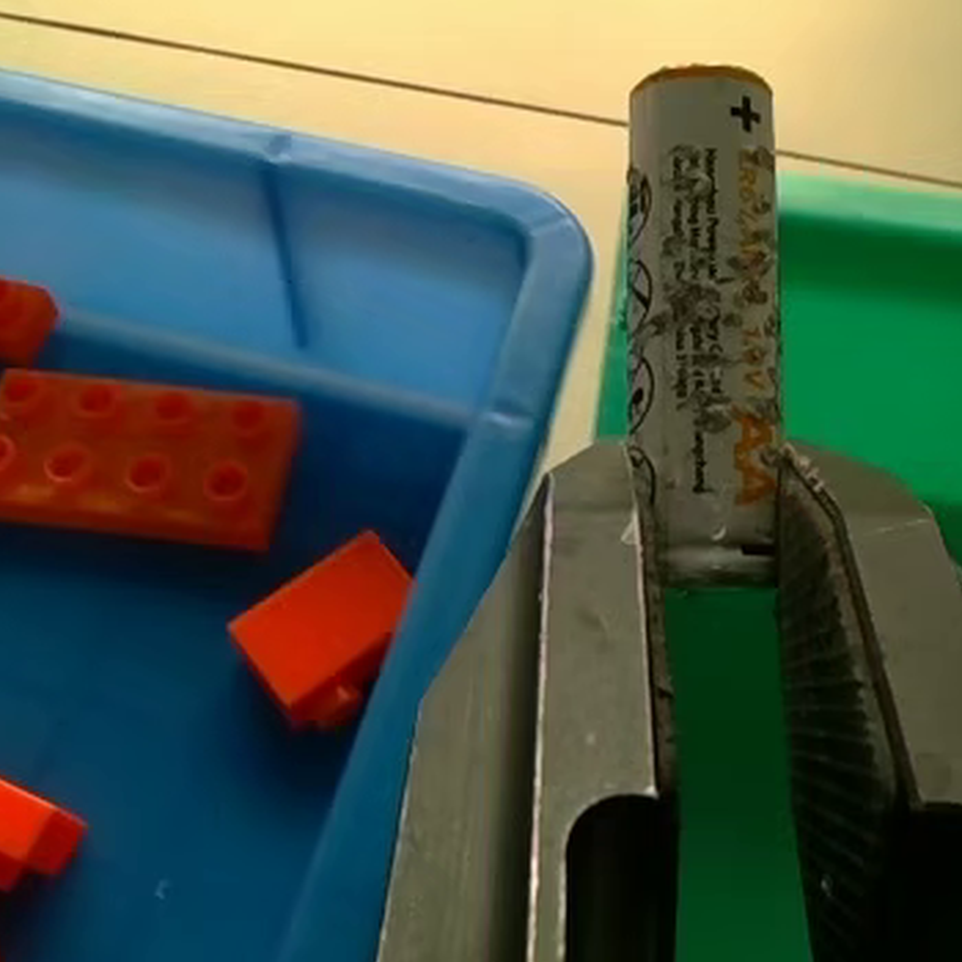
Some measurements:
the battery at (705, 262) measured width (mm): 15
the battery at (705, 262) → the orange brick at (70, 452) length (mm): 155
